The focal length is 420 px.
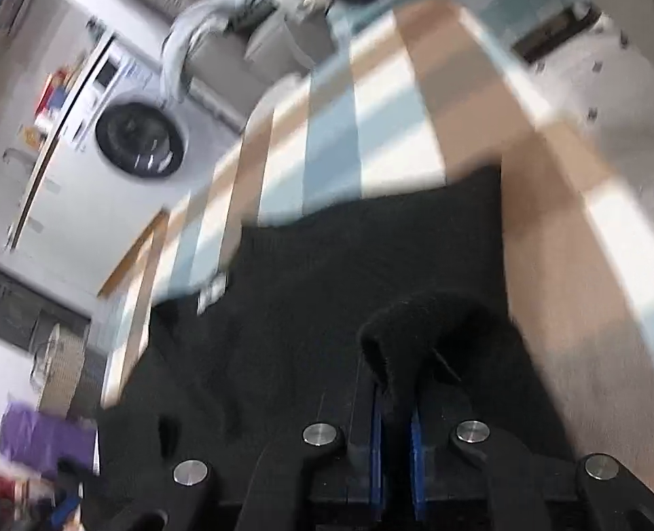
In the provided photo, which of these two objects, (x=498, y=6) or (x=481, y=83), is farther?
(x=498, y=6)

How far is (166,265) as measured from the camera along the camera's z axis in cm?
66.7

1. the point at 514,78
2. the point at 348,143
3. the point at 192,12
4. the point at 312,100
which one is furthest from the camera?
the point at 192,12

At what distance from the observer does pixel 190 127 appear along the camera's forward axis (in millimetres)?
2274

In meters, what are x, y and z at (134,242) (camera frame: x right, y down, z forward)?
(-1.545, -0.170, 3.067)

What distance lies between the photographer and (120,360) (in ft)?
2.17

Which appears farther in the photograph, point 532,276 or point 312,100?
point 312,100

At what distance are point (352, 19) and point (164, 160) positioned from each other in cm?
177.9

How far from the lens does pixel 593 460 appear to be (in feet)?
0.20

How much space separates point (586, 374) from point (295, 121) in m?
0.48

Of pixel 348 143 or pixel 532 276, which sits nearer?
pixel 532 276

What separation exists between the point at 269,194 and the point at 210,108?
1991 mm

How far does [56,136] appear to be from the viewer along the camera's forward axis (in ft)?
7.47

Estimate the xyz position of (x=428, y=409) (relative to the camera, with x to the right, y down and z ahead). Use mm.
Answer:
(22, 33, 90)

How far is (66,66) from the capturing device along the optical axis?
2.52 metres

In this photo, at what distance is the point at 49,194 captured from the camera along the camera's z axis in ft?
8.66

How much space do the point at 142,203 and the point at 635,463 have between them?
10.015 feet

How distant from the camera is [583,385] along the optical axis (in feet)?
0.53

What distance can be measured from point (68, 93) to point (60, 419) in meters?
1.90

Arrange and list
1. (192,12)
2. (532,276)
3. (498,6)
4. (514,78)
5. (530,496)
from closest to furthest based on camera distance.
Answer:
(530,496) → (532,276) → (514,78) → (498,6) → (192,12)

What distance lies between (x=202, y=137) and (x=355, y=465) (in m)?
2.52

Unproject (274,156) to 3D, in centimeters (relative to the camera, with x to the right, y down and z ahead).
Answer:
(-7.1, -14.0, 52.8)

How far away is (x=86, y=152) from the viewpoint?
7.747 feet
